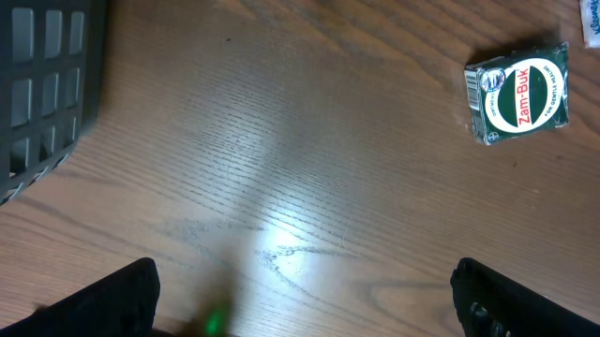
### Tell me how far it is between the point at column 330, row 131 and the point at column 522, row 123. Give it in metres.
0.150

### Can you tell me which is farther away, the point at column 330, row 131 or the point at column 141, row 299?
point at column 330, row 131

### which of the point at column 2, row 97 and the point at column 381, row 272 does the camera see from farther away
point at column 381, row 272

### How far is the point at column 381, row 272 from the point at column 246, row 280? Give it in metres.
0.147

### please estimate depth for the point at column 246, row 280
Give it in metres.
0.335

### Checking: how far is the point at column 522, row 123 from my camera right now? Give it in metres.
0.234

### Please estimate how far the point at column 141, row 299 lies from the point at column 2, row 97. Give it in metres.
0.144

